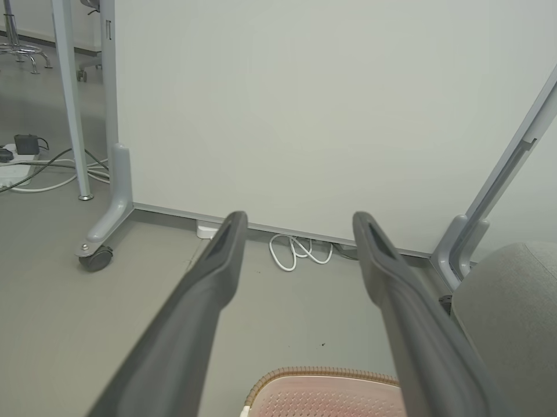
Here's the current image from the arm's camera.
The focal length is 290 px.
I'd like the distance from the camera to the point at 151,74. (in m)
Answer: It's 0.634 meters away.
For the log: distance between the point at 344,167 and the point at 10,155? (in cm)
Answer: Just about 107.0 centimeters.
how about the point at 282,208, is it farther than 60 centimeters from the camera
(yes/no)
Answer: Yes
